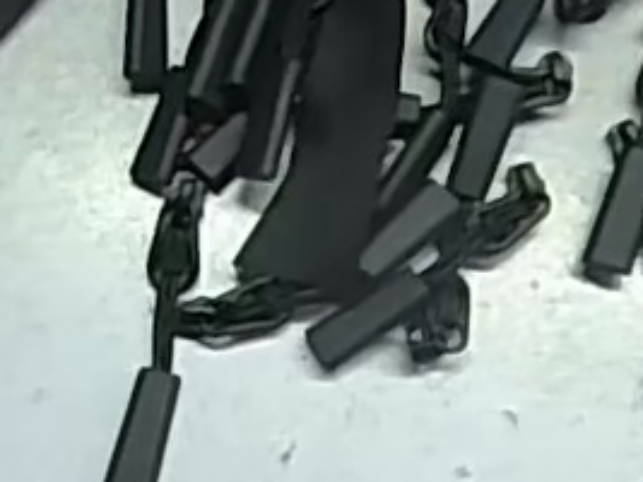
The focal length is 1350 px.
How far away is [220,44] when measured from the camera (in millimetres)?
262

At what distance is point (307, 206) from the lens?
25.8cm

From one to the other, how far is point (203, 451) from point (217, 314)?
2.6 cm

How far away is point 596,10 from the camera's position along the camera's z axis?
267mm

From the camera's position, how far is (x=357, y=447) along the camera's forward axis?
0.251 metres

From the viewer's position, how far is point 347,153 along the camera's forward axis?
25.4 cm

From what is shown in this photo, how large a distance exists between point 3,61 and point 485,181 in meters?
0.099

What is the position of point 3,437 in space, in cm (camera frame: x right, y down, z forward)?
(-5.9, 3.7, 25.1)

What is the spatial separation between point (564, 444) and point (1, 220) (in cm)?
11.6

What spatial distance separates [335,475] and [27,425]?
2.29 inches

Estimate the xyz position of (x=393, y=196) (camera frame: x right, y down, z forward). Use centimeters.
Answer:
(1.4, -0.8, 25.5)

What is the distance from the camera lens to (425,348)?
25.0 centimetres

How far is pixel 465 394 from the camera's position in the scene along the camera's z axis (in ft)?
0.834

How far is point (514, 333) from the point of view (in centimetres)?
25.8

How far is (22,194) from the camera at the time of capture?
0.263 m

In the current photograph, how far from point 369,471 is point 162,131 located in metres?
0.076

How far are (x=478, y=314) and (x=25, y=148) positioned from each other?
95mm

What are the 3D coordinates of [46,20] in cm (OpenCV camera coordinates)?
(-5.6, -4.5, 27.4)
